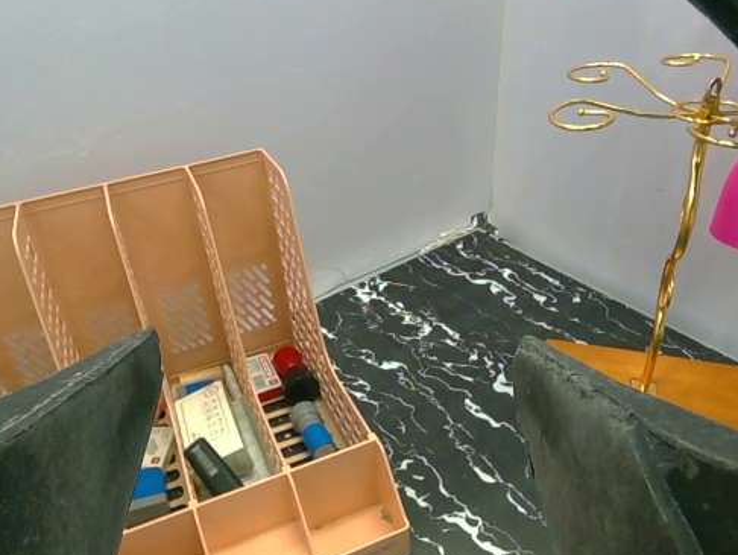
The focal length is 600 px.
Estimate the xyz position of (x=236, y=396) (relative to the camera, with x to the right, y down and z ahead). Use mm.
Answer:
(-150, 133, 666)

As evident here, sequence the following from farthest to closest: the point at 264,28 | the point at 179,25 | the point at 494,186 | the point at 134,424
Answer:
the point at 494,186, the point at 264,28, the point at 179,25, the point at 134,424

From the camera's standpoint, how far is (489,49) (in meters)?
0.897

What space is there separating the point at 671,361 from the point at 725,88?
29.9 cm

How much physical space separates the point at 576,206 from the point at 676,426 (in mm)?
839

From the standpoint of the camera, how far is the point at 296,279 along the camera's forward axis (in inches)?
24.60

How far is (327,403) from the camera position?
2.114 ft

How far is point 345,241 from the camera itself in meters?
0.891

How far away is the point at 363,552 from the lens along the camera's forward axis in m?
0.489

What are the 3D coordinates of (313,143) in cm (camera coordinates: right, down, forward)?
(-7.4, -17.8, 79.2)

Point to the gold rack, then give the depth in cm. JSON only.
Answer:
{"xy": [688, 212], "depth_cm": 51.8}

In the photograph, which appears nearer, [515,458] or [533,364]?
[533,364]

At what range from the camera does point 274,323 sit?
28.55 inches

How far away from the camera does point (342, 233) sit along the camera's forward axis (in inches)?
34.72

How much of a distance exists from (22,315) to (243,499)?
310 millimetres

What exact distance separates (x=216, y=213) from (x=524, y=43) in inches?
20.68

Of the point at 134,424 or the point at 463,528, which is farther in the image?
the point at 463,528

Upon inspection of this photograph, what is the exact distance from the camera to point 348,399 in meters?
0.563
